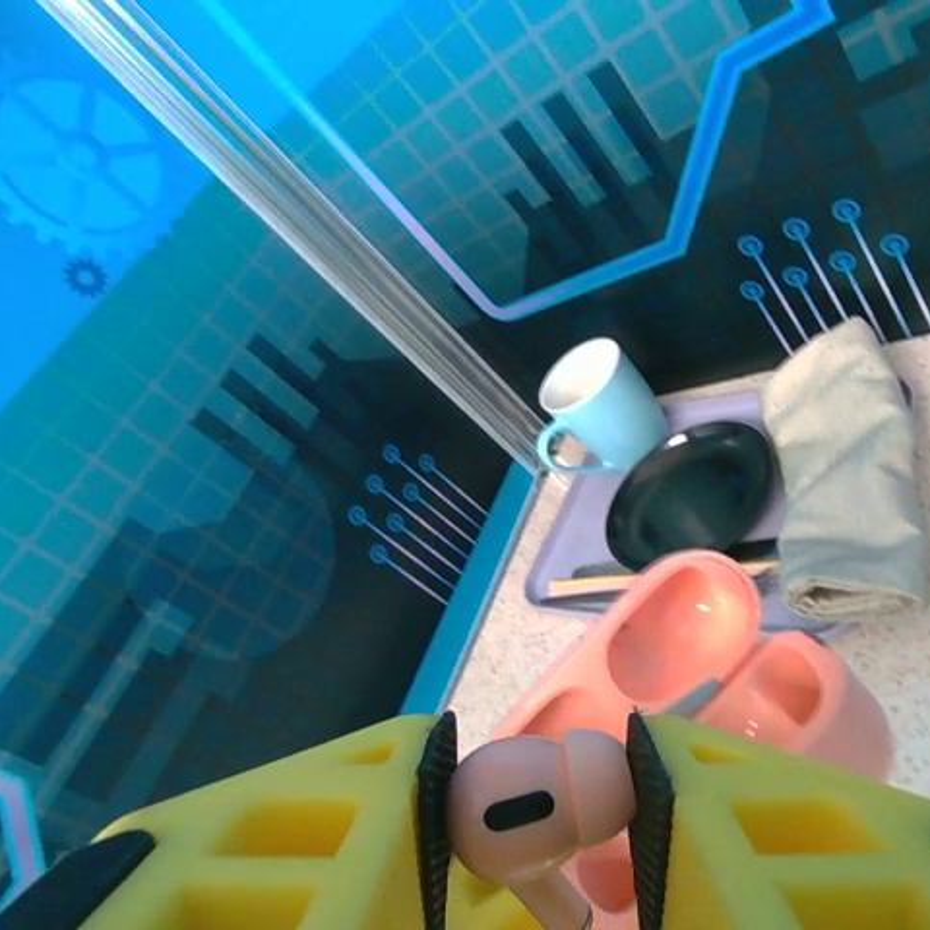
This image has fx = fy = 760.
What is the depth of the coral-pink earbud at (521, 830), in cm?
8.4
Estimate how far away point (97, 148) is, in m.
0.595
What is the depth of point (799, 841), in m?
0.071
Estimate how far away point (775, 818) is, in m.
0.070
